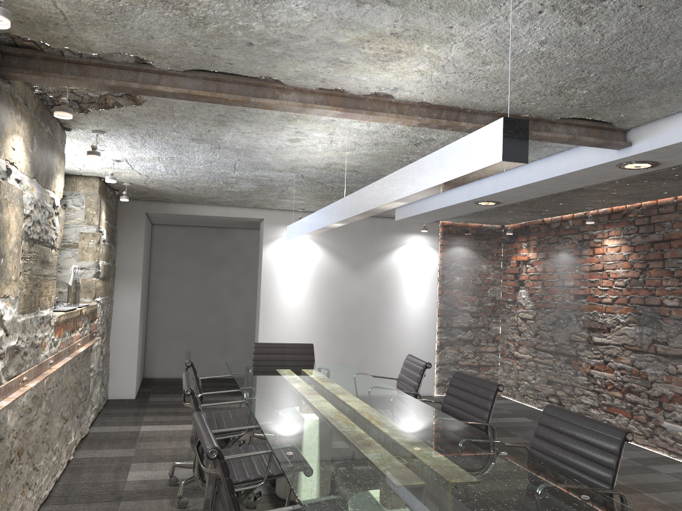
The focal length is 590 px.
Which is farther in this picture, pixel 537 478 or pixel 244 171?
pixel 244 171

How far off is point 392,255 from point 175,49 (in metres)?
5.17

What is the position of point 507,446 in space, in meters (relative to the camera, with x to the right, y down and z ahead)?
(0.64, 0.73, 2.28)

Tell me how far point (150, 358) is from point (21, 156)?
18.1 ft

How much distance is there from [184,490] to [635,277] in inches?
129

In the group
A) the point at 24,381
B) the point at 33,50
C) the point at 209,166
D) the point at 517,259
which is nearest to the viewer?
the point at 33,50

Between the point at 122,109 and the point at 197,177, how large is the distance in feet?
6.30

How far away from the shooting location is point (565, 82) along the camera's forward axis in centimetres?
236

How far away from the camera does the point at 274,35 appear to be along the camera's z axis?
203cm

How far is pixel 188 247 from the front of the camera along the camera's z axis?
7860 millimetres

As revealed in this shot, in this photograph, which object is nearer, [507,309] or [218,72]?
[218,72]

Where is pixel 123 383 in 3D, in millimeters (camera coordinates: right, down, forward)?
(-2321, 1368, 6303)

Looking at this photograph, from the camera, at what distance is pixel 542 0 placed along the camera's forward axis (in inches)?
67.3

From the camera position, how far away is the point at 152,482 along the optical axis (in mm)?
3760

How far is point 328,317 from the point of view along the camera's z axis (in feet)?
22.7

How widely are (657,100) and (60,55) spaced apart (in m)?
2.46

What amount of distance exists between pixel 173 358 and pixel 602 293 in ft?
17.8

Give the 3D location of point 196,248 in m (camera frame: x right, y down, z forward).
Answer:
(-1.92, -0.09, 7.88)

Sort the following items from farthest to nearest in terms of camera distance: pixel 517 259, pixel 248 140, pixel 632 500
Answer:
pixel 517 259
pixel 632 500
pixel 248 140

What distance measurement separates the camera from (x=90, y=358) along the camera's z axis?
4878 mm

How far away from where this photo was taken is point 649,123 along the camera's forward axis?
9.42 ft

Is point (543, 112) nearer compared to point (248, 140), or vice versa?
point (543, 112)

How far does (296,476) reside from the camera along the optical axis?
5.97 feet
